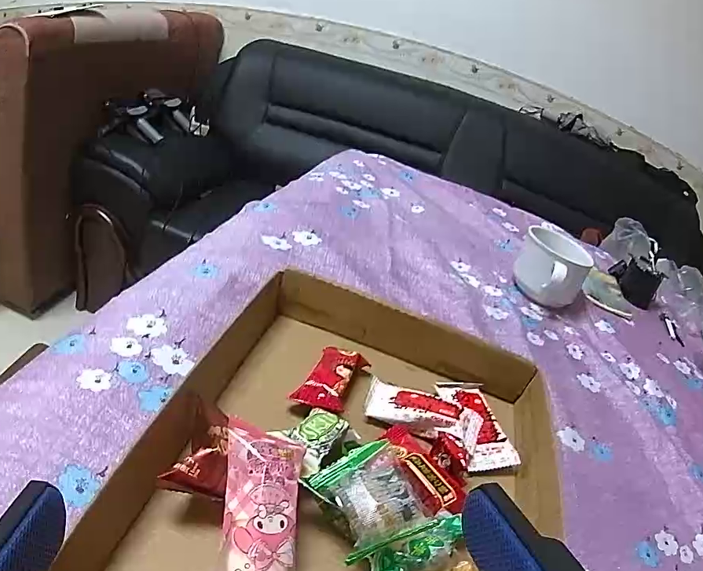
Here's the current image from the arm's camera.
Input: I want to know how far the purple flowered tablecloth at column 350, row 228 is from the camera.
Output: The camera is 0.519m from the purple flowered tablecloth at column 350, row 228.
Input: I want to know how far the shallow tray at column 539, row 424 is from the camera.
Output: The camera is 0.295m from the shallow tray at column 539, row 424.
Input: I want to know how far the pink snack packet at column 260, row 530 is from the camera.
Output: The camera is 0.171m from the pink snack packet at column 260, row 530.
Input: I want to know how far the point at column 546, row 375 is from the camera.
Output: The camera is 0.391m from the point at column 546, row 375.
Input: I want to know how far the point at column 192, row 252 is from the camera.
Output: The camera is 0.394m from the point at column 192, row 252.
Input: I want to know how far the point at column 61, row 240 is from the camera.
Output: The camera is 1.275m from the point at column 61, row 240.
